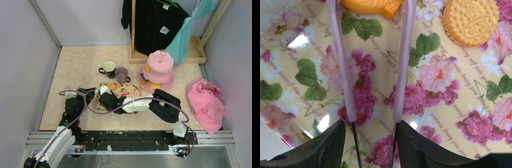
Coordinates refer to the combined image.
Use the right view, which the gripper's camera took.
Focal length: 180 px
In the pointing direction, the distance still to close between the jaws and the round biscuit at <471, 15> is 6.5cm.
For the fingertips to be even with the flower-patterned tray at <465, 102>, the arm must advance 2.1cm.
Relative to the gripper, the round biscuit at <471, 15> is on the right.
